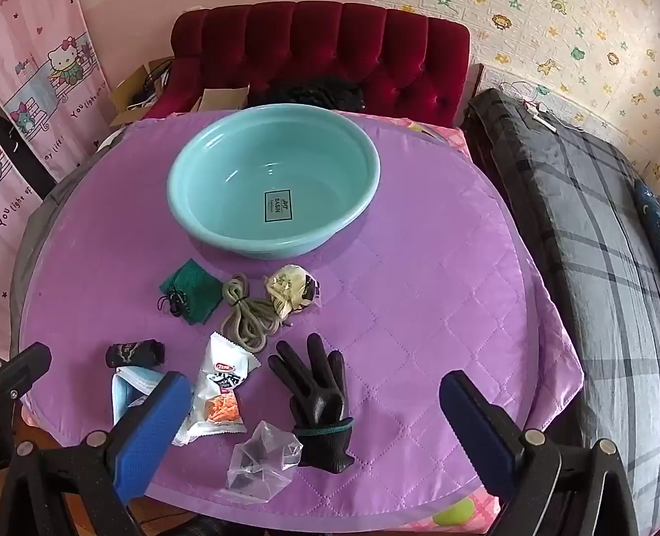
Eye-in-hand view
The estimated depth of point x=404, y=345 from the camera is 0.336 meters.
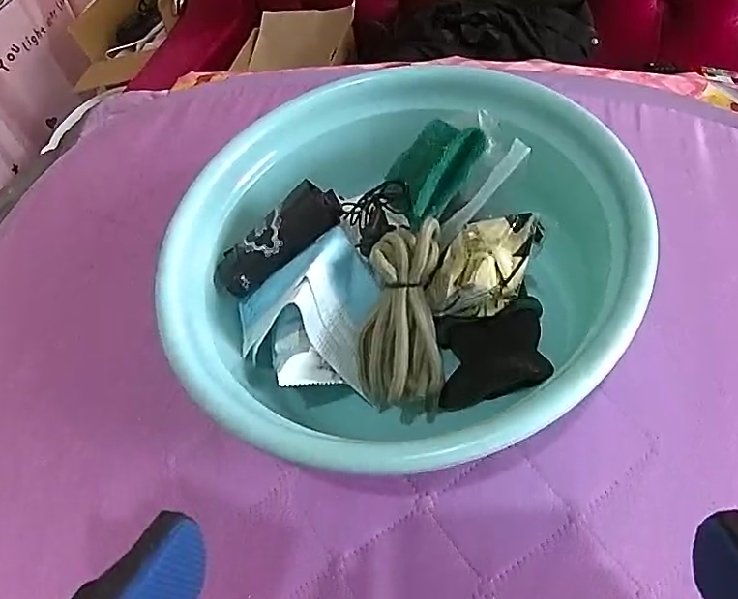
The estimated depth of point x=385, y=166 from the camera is 0.410 meters.
